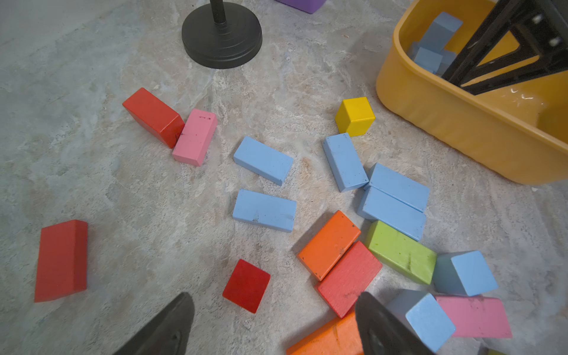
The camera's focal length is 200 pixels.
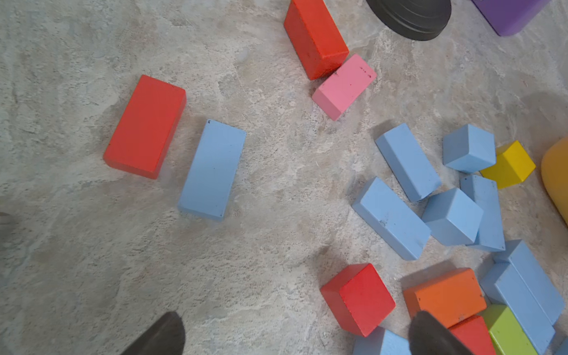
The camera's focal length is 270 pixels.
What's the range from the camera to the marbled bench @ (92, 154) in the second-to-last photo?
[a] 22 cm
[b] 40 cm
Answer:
[a]
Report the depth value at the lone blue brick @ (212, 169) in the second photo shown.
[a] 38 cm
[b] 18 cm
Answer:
[b]
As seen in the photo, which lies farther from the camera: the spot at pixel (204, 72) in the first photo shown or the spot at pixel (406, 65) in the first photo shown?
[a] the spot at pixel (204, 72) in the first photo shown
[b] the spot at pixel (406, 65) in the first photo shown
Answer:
[a]
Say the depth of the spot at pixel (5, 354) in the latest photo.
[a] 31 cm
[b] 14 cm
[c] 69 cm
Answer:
[b]
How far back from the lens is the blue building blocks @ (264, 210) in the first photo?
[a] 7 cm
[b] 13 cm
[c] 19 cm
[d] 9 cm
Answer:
[c]
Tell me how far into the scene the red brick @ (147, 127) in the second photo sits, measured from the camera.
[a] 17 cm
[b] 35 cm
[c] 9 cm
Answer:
[a]
